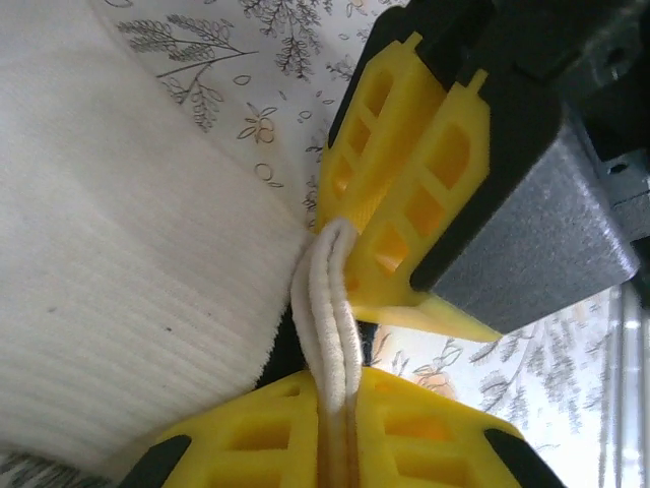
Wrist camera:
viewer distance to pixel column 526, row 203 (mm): 60
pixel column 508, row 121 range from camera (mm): 60
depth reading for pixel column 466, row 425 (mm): 65
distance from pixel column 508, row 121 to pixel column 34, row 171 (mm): 89
